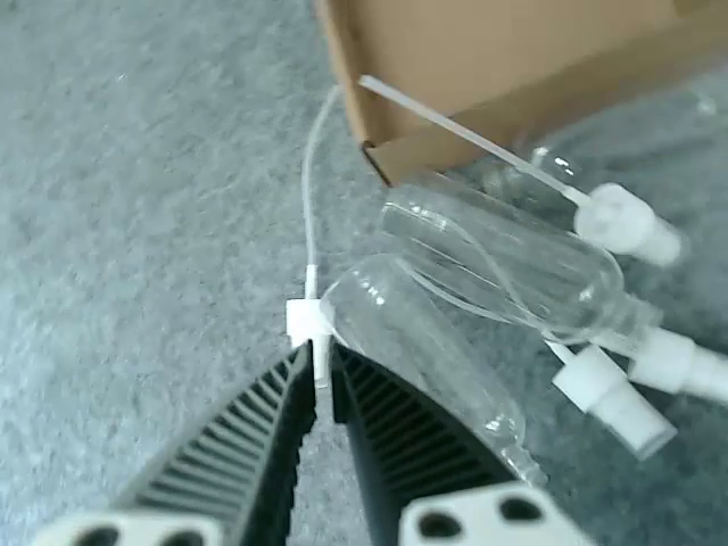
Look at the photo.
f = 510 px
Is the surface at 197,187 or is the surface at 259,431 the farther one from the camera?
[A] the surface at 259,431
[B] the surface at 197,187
B
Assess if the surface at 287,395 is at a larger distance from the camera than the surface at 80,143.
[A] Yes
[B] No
B
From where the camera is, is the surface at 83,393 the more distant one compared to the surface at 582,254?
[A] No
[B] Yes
B
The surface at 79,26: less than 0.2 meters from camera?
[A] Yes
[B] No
B
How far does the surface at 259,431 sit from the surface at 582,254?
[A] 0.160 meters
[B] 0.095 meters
A
